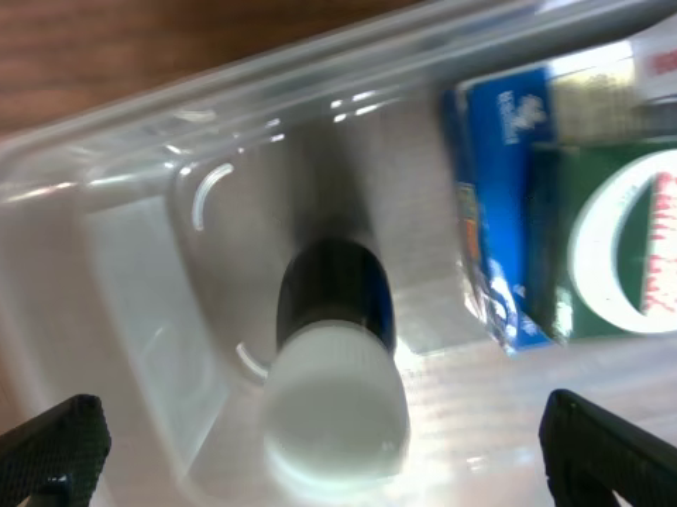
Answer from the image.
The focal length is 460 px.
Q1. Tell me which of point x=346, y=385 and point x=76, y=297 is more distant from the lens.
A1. point x=76, y=297

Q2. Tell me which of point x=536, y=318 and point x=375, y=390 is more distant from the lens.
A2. point x=536, y=318

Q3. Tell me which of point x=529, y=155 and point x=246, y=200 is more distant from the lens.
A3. point x=246, y=200

